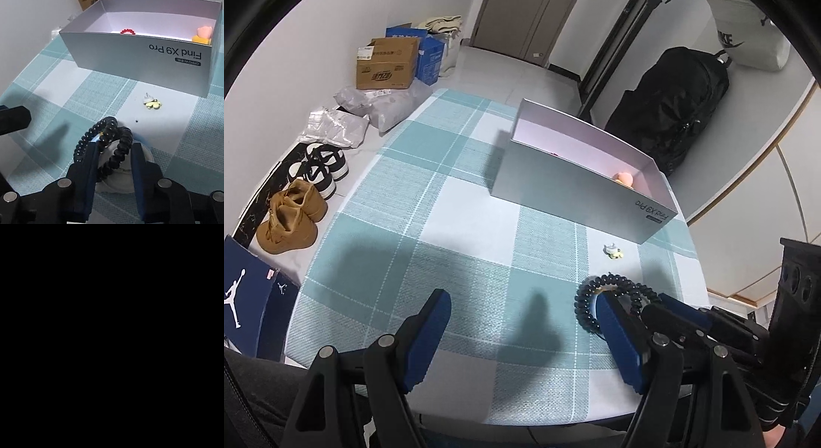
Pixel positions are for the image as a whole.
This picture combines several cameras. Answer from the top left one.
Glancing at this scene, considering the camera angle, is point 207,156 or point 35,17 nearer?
point 207,156

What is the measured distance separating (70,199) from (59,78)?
0.210 m

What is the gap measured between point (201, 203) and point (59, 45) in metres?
0.328

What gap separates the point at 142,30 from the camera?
0.252 meters

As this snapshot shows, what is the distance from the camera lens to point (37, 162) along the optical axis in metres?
0.181

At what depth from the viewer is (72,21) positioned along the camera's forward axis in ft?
0.724

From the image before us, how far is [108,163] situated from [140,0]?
212 millimetres

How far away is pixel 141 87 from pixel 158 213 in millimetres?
151

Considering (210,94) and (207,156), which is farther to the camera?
(210,94)

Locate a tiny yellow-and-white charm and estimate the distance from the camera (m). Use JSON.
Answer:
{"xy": [152, 103], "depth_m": 0.173}

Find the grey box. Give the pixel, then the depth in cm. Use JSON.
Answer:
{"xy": [140, 52], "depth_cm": 16.3}

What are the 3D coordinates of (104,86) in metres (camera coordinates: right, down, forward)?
(-0.010, -0.030, 0.216)

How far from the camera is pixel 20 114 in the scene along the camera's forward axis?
0.130 m

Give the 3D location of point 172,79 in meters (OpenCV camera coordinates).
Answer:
(0.059, -0.032, 0.168)

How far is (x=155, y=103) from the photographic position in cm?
17.1

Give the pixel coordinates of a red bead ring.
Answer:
[128, 31]

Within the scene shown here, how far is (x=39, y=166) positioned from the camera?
0.582ft

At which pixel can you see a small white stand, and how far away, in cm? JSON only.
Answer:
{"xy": [125, 180], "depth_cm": 12.1}

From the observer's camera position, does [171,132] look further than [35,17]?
No

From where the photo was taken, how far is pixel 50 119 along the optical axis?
21.2 centimetres

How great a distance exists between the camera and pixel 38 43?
1.001 metres
